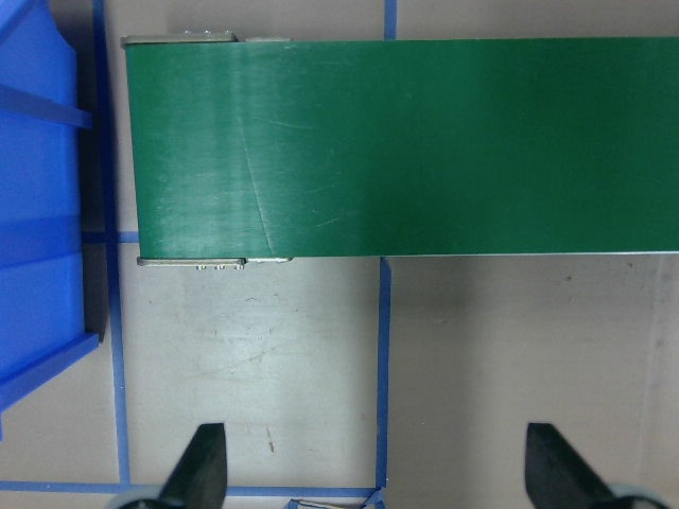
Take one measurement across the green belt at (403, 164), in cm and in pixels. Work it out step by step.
True size ≈ 14.9 cm
Edge pixels: (402, 41), (405, 254)
Size in pixels = sqrt((405 - 402)^2 + (254 - 41)^2) = 213 px
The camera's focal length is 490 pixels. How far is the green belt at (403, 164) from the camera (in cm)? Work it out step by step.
Distance from the camera = focal length * true size / size in pixels = 490 * 14.9 / 213 = 34.3 cm
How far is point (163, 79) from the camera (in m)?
0.34
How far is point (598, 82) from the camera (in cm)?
34.4
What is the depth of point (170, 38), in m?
0.34
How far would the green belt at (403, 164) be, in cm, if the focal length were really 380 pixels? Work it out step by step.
Distance from the camera = focal length * true size / size in pixels = 380 * 14.9 / 213 = 26.6 cm
